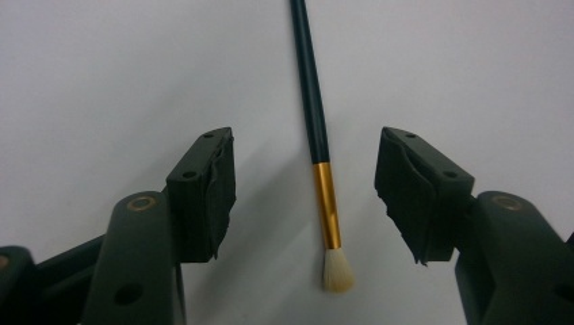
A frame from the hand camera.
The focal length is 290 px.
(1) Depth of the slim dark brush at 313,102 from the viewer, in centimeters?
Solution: Around 12.4 cm.
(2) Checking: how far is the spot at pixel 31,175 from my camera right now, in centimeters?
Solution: Around 10.6 cm.
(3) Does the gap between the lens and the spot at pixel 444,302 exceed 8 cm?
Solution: Yes.
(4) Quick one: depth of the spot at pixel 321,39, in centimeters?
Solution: Around 13.1 cm.
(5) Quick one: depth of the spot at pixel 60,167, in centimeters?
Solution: Around 10.8 cm.
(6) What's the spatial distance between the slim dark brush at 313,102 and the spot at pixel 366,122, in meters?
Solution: Around 0.026 m.
